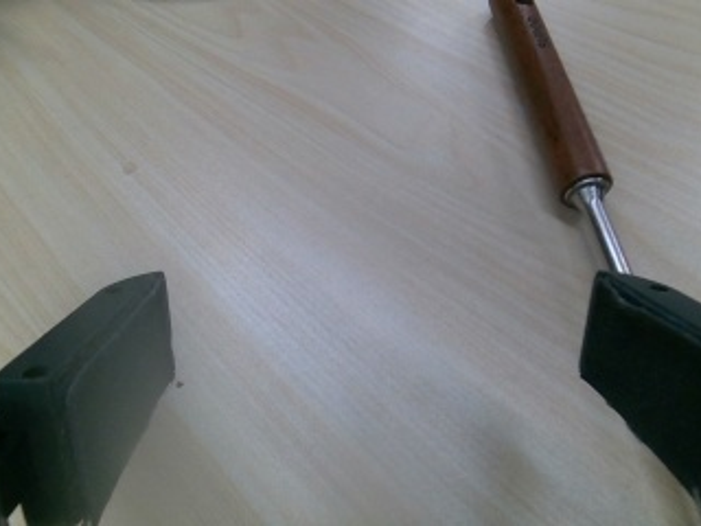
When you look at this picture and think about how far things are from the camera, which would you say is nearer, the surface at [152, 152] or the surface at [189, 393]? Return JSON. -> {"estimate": "surface at [189, 393]"}
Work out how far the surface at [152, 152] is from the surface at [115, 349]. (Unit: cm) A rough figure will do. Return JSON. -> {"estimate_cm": 14}
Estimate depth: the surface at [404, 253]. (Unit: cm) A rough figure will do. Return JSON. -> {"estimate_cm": 16}
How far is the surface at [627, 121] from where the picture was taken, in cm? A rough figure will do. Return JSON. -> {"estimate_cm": 19}
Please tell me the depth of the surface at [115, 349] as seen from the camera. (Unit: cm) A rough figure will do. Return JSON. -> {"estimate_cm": 7}
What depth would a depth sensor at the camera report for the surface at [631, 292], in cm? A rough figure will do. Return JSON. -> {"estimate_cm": 8}
